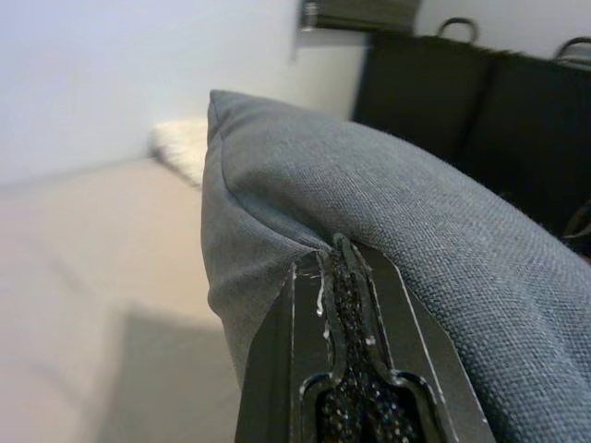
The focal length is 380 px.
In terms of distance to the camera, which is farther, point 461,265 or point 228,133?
point 228,133

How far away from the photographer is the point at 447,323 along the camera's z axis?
0.250 ft

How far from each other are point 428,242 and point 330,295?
0.03m

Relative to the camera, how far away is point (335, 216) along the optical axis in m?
0.11

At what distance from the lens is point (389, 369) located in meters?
0.06

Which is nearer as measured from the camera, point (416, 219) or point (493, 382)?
point (493, 382)

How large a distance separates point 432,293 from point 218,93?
252 mm

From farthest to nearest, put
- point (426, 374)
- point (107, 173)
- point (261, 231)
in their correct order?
point (107, 173)
point (261, 231)
point (426, 374)

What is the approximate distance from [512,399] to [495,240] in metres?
0.04

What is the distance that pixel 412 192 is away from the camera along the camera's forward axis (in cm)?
11.1

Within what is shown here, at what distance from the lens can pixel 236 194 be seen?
16.0 cm

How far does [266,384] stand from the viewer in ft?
0.20

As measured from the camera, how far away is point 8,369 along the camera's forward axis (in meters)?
0.43

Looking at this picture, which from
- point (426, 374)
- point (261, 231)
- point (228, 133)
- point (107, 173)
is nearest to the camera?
point (426, 374)

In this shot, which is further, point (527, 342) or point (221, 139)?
point (221, 139)

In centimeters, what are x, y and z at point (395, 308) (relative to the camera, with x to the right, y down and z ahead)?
(1.8, 1.6, 7.1)

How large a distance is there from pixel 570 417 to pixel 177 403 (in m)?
0.45

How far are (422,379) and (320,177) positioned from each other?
0.08 meters

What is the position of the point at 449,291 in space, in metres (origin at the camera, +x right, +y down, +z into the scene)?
(0.032, 0.015, 0.080)

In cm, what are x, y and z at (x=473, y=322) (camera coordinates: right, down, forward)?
(3.5, 2.0, 7.5)

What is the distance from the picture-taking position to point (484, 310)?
7.6 cm

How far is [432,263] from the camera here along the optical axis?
8.6 centimetres
